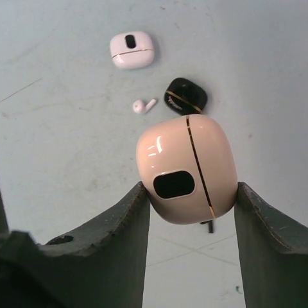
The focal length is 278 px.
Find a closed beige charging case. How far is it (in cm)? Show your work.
Position in the image: (187, 168)
Edge pixels: (174, 119), (200, 222)
Apparent span = √((200 - 174)² + (222 - 119)²) = 106 px
Actual span ≈ 5.1 cm
Distance = focal length · actual span / apparent span = 278 · 5.1 / 106 = 13.4 cm
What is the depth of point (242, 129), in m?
0.377
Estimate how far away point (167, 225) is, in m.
0.353
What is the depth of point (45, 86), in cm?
34.4
